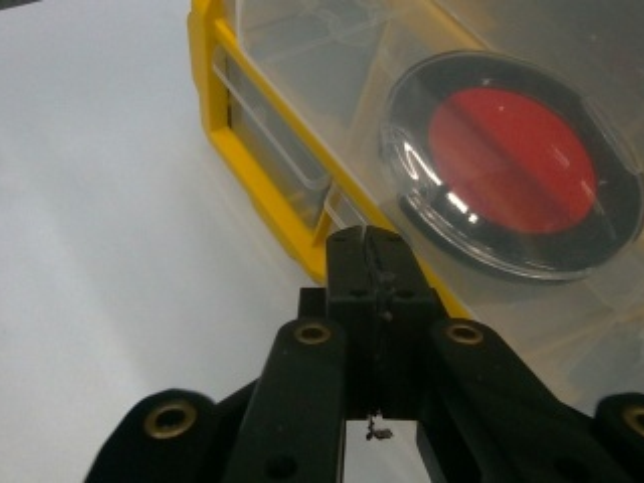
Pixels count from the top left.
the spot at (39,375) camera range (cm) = 26.1
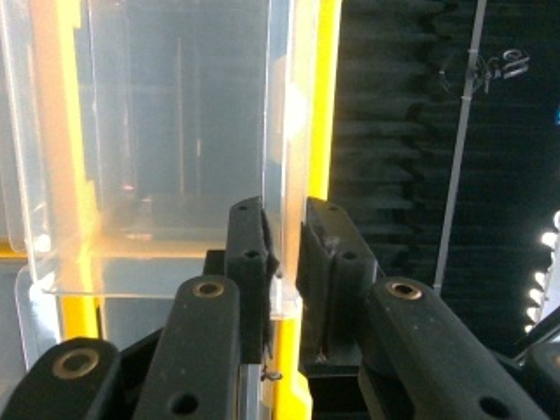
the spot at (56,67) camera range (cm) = 12.3
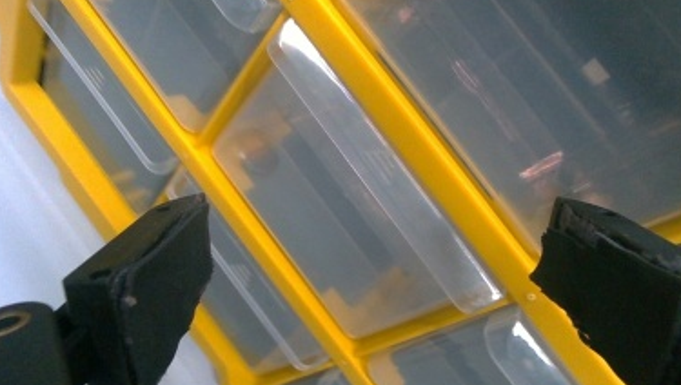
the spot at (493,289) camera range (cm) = 12.7
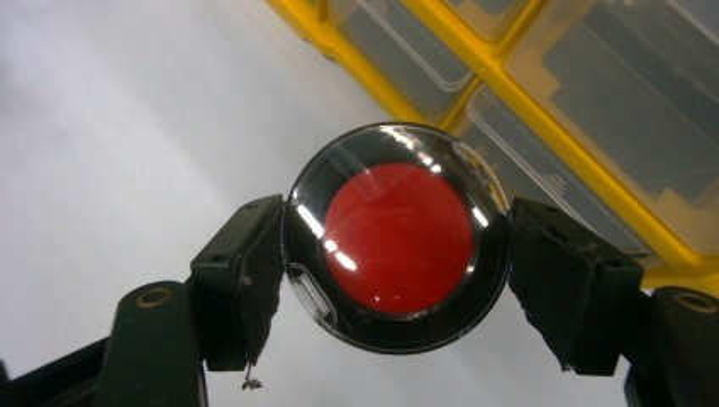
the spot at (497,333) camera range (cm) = 25.9
